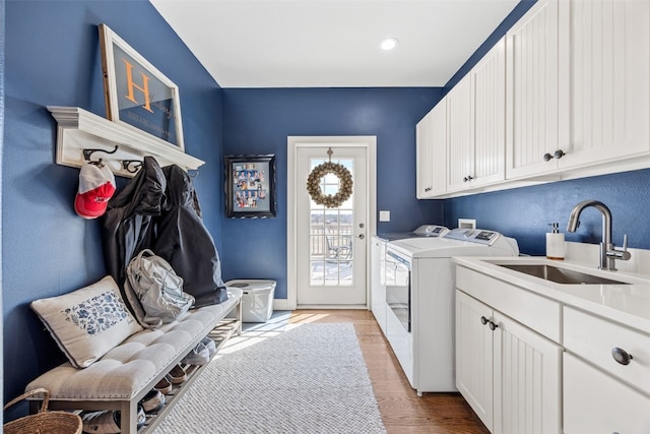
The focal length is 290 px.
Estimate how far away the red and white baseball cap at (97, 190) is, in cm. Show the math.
Edge pixels: (100, 162), (90, 219)
Actual size ~ 28.0 cm
Size in the image = sqrt((100 - 90)**2 + (219 - 162)**2) = 58 px
Depth = focal length * actual size / size in the image = 290 * 28.0 / 58 = 140.0 cm
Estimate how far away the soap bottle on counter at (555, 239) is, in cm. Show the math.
Edge pixels: (556, 222), (556, 259)
Actual size ~ 20.5 cm
Size in the image = 259 - 222 = 37 px
Depth = focal length * actual size / size in the image = 290 * 20.5 / 37 = 160.7 cm
